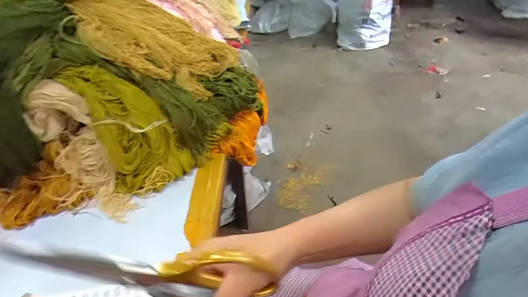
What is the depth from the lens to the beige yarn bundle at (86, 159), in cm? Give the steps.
Edge pixels: (36, 85), (124, 220)
Actual size across the view ≈ 24.1 cm
Apparent size = √((124 − 36)² + (220 − 85)²) = 161 px
Focal length ≈ 300 px
Depth = focal length × actual size ÷ apparent size = 300 × 24.1 ÷ 161 = 44.9 cm
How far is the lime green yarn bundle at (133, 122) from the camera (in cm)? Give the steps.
Edge pixels: (86, 65), (157, 191)
Actual size across the view ≈ 22.8 cm
Apparent size = √((157 − 86)² + (191 − 65)²) = 145 px
Depth = focal length × actual size ÷ apparent size = 300 × 22.8 ÷ 145 = 47.2 cm
